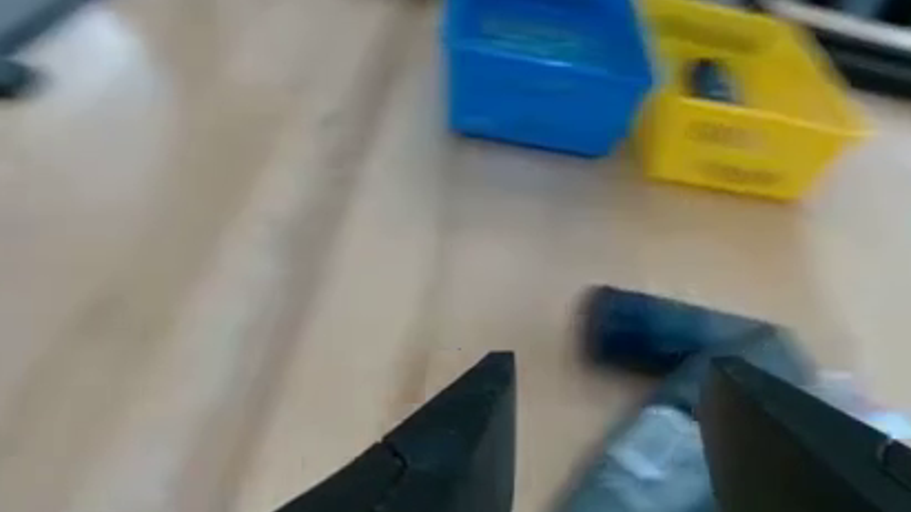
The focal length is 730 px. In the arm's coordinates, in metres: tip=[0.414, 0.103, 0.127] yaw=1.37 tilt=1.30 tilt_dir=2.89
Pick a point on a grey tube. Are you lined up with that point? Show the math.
Grey tube: pixel (632, 486)
Where the gripper would land if it went straight down: below the picture
Gap right in the picture ≈ 0.036 m
Gap up in the picture ≈ 0.056 m
Picture right, in the arm's axes = (cos(yaw), sin(yaw)) = (cos(1.37), sin(1.37)) = (0.199, 0.980)
Picture up, in the arm's axes = (-sin(yaw), cos(yaw)) = (-0.980, 0.199)
Move = gap right · picture right + gap up · picture up = 0.036 · (0.199, 0.980) + 0.056 · (-0.980, 0.199) = (-0.048, 0.046) m
New position = tip + move = (0.414, 0.103) + (-0.048, 0.046) = (0.366, 0.149) m
Distance to move = √((-0.048)² + 0.046²) = 0.066 m
Lined up (within 0.02 m)? 0.066 ≥ 0.02, so no
